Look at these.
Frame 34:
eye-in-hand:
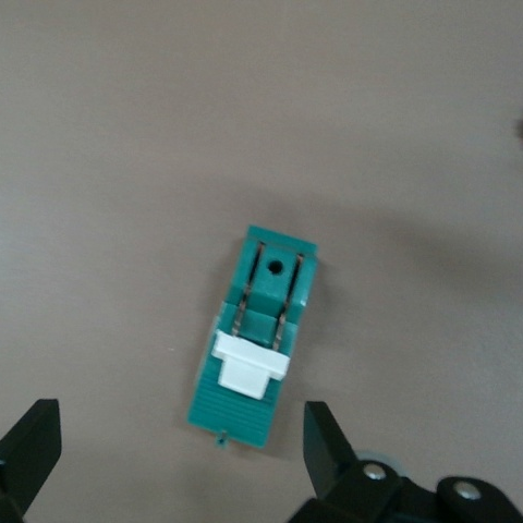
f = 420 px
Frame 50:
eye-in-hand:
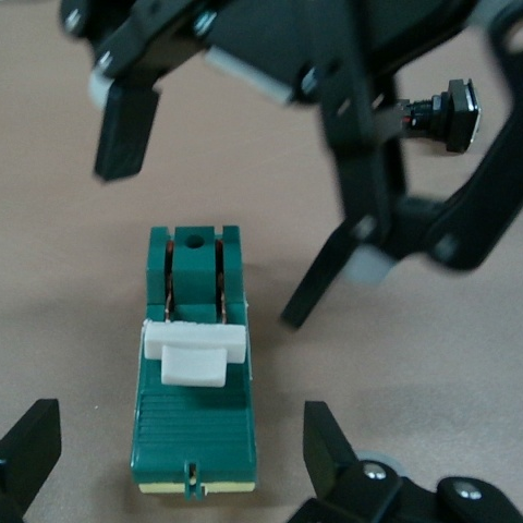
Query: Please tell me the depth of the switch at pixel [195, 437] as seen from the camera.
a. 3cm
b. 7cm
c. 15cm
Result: c
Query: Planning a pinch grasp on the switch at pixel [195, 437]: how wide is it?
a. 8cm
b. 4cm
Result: b
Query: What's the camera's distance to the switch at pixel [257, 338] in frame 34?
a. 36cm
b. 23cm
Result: b
